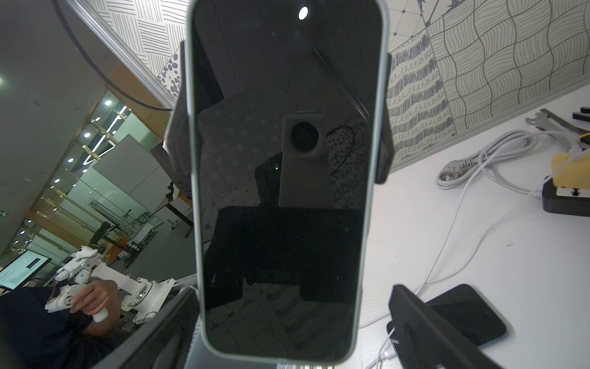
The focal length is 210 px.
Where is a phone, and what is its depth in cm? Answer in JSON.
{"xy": [287, 62], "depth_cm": 7.5}
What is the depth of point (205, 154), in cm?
8.2
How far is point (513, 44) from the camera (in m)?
0.47
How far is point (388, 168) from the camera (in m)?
0.08
